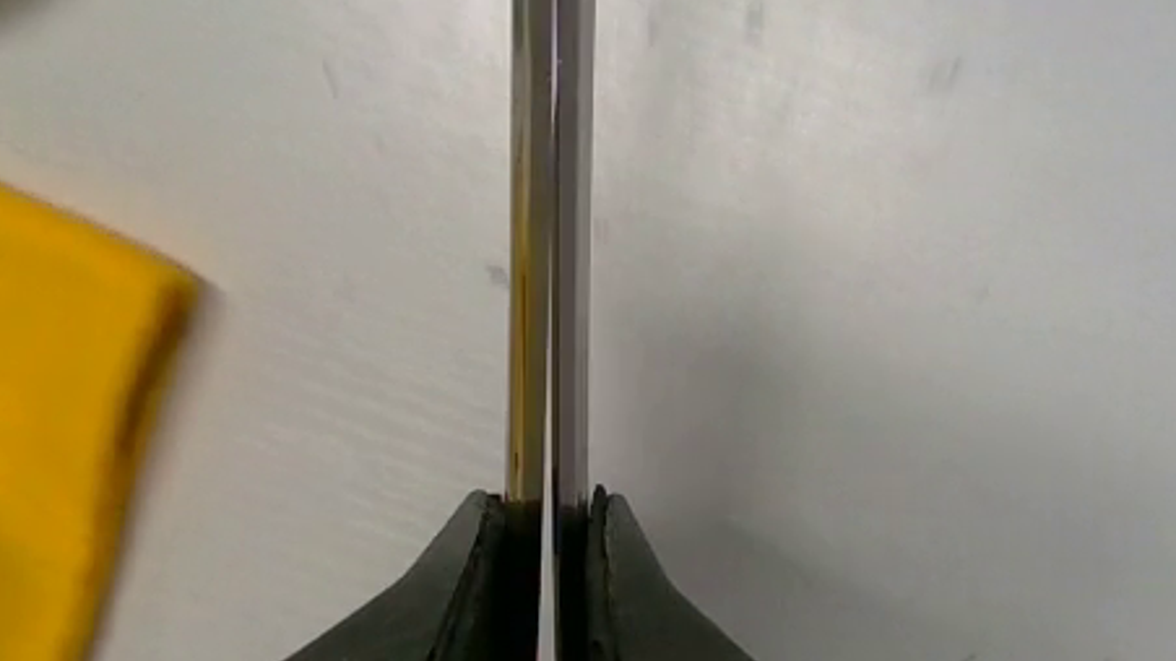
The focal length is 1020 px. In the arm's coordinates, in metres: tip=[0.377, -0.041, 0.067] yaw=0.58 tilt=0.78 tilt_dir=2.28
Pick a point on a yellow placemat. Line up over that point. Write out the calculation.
Yellow placemat: at (1, 337)
Spot straight below the gripper: (597, 458)
Offset right in the image ≈ -0.121 m
Offset up in the image ≈ 0.024 m
Image right, in the arm's axes = (cos(yaw), sin(yaw)) = (cos(0.58), sin(0.58)) = (0.836, 0.548)
Image up, in the arm's axes = (-sin(yaw), cos(yaw)) = (-0.548, 0.836)
Move = offset right × image right + offset up × image up = -0.121 × (0.836, 0.548) + 0.024 × (-0.548, 0.836) = (-0.114, -0.046) m
New position = tip + move = (0.377, -0.041) + (-0.114, -0.046) = (0.263, -0.087) m
Distance to move = √((-0.114)² + (-0.046)²) = 0.123 m
Lined up before the move (within 0.02 m)? 0.123 ≥ 0.02, so no
